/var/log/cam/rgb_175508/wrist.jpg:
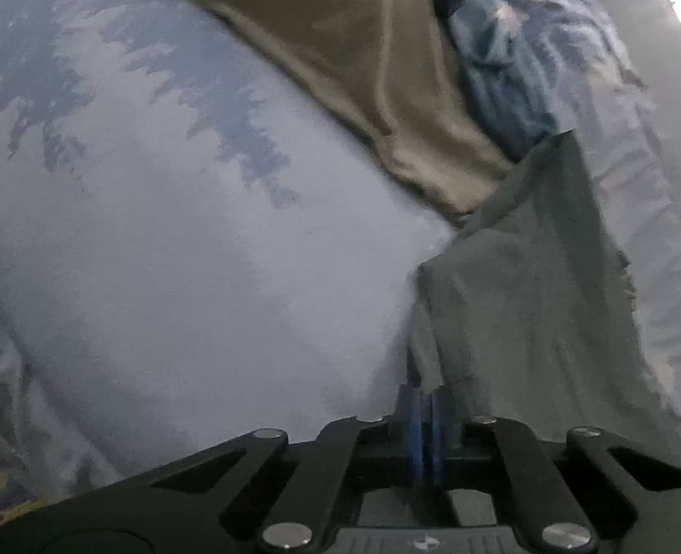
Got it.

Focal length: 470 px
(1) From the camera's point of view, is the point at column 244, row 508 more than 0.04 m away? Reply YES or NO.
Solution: YES
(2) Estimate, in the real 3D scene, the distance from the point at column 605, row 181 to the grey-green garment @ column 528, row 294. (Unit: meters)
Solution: 0.704 m
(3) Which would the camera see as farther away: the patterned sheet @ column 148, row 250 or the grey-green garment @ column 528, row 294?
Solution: the grey-green garment
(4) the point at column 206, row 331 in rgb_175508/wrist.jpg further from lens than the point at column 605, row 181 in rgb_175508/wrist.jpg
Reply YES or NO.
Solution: NO
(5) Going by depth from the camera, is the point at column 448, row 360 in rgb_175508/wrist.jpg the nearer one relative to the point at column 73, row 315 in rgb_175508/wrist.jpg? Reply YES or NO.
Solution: NO
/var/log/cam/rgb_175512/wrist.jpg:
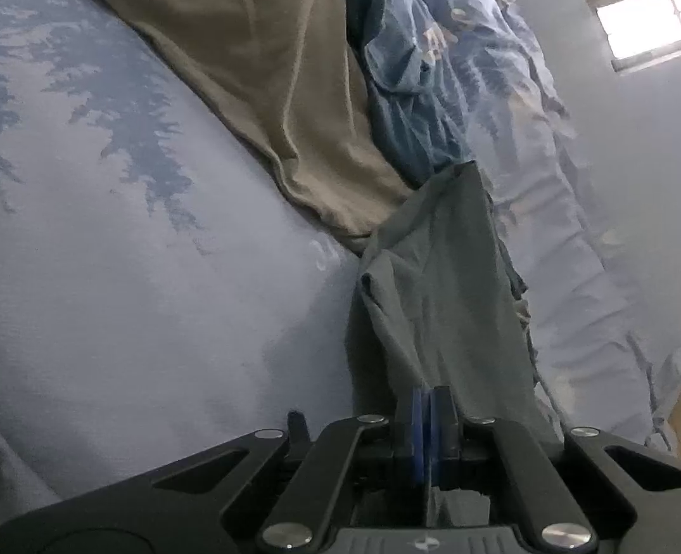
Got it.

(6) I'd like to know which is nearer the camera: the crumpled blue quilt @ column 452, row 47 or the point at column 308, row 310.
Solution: the point at column 308, row 310
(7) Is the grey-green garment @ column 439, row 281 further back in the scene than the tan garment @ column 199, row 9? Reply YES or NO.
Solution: YES
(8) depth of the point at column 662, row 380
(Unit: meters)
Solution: 1.294 m
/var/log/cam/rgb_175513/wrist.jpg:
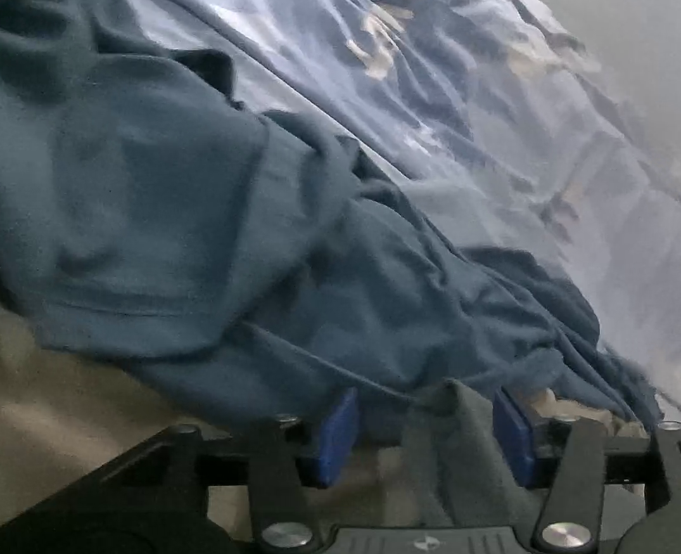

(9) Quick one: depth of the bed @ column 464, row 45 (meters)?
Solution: 0.637 m
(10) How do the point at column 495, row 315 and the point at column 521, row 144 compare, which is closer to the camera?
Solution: the point at column 495, row 315
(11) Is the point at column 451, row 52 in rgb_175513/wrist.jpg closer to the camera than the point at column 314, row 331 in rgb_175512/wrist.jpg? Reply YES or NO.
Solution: NO
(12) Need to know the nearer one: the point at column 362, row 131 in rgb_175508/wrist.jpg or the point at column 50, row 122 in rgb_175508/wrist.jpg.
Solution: the point at column 50, row 122 in rgb_175508/wrist.jpg
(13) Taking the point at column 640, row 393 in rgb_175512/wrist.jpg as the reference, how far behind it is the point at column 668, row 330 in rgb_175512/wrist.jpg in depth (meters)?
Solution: 0.454 m
